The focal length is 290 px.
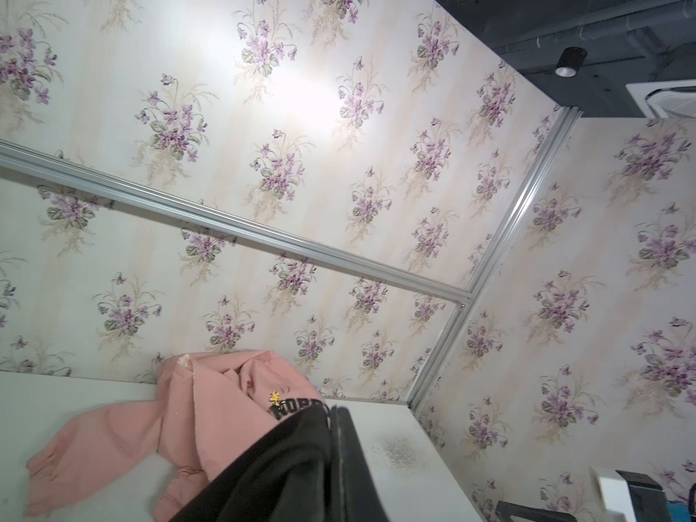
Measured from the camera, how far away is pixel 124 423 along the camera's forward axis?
1.587 ft

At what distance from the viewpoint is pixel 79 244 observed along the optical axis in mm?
532

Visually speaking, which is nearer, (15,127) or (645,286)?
(15,127)

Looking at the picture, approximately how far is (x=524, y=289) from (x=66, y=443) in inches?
40.06

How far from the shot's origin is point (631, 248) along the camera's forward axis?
26.77 inches

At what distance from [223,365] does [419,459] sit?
556 millimetres

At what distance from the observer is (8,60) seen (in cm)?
41.9

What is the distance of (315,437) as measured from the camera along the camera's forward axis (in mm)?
78

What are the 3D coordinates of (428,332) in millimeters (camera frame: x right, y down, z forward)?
(255, 213, 966)

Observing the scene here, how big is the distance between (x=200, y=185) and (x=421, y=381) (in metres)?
0.871

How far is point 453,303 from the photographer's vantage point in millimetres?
957

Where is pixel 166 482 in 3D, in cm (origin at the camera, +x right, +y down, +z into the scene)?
(-30.3, 34.5, 47.5)

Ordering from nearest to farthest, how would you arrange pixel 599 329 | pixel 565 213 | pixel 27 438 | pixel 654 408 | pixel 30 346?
1. pixel 27 438
2. pixel 30 346
3. pixel 654 408
4. pixel 599 329
5. pixel 565 213

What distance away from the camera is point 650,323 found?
63.1 cm

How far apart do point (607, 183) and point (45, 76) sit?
115.7cm

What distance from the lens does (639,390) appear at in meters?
0.623

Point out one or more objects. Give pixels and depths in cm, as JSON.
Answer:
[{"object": "pink printed sweatshirt", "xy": [207, 406], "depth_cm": 49.5}]

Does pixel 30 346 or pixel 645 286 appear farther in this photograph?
pixel 645 286
